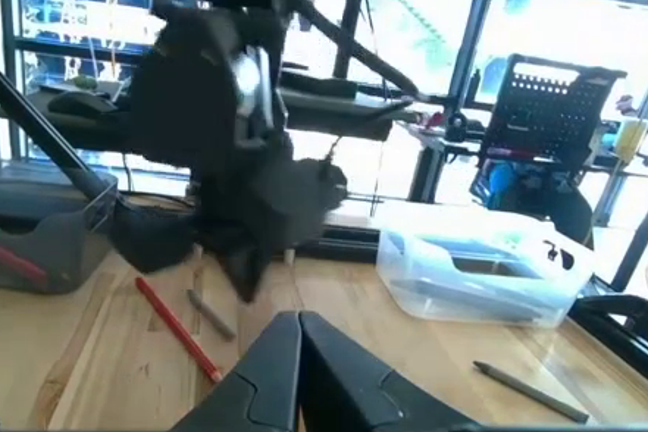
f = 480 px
Query: To reach the dark pencil @ (488, 371) from the image centre, should the gripper move towards or away from the image's left edge?
Result: away from
Query: Shifting the gripper to the camera's right: is that moving closer to the dark pencil @ (488, 371)?
Result: yes
